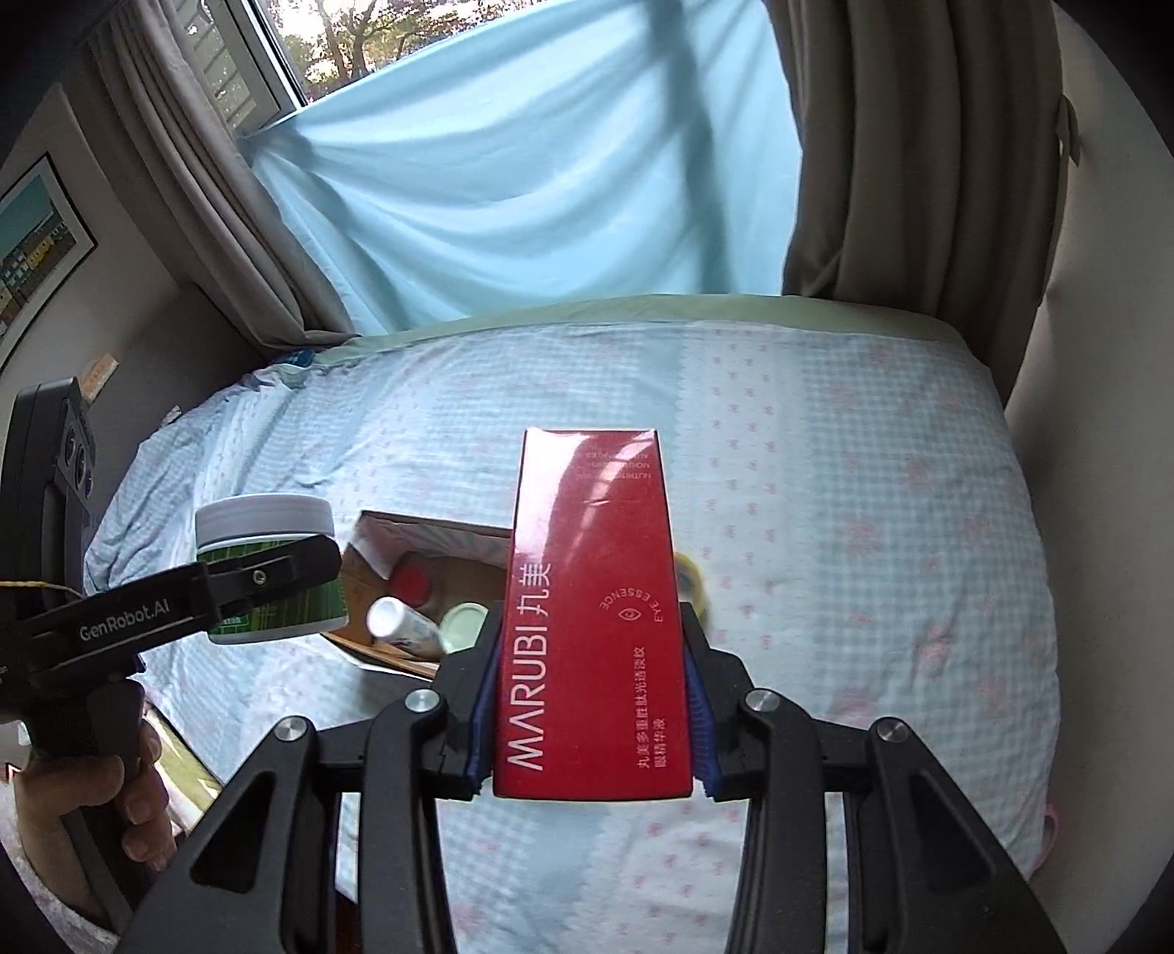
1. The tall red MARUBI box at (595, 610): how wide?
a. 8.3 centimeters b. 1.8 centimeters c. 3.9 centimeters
c
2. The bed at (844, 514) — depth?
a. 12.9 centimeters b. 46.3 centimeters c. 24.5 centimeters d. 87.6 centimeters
b
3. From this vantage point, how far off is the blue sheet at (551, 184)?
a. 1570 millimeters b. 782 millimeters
b
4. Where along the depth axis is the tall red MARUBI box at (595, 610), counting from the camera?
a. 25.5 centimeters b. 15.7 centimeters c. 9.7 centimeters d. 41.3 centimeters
c
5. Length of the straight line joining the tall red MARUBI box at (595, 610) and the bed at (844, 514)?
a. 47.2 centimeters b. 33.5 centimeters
a
